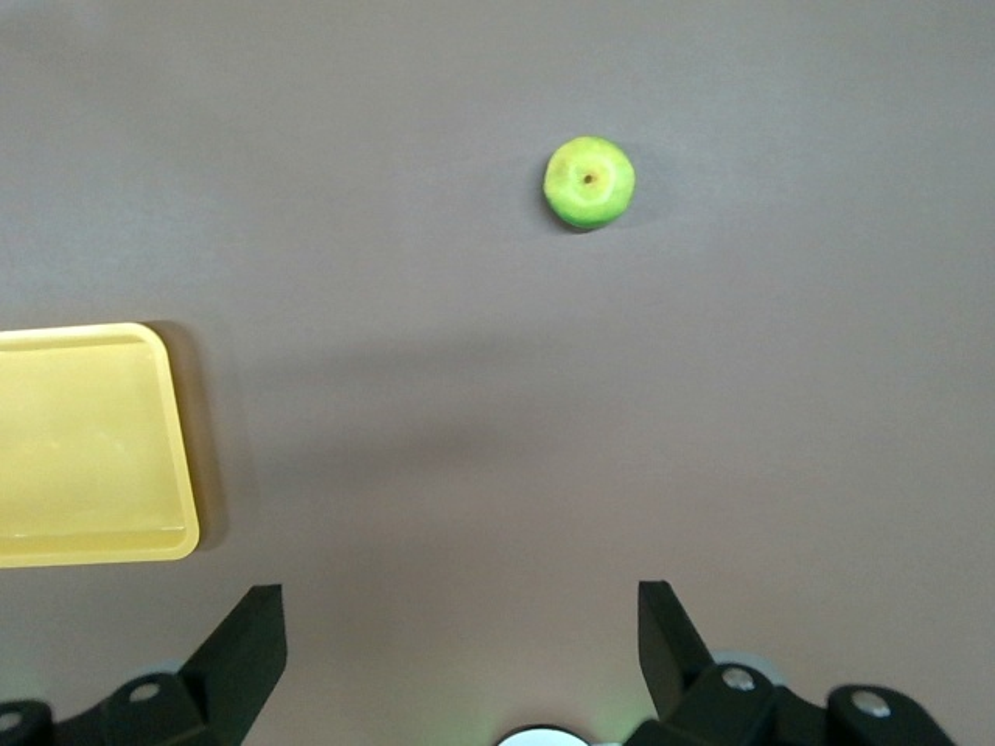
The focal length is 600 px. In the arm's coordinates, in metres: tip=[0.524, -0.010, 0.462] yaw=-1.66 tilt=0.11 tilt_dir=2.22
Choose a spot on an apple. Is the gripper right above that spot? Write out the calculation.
Apple: pixel (590, 182)
Going straight down, the gripper lands at: (522, 348)
Error right in the picture ≈ 0.062 m
Error up in the picture ≈ 0.155 m
Picture right, in the arm's axes = (cos(yaw), sin(yaw)) = (cos(-1.66), sin(-1.66)) = (-0.089, -0.996)
Picture up, in the arm's axes = (-sin(yaw), cos(yaw)) = (0.996, -0.089)
Move = error right * picture right + error up * picture up = 0.062 * (-0.089, -0.996) + 0.155 * (0.996, -0.089) = (0.149, -0.076) m
Target = tip + move = (0.524, -0.010) + (0.149, -0.076) = (0.673, -0.086) m
Length of the move = sqrt(0.149^2 + (-0.076)^2) = 0.167 m
Lined up (within 0.02 m)? 0.167 >= 0.02, so no
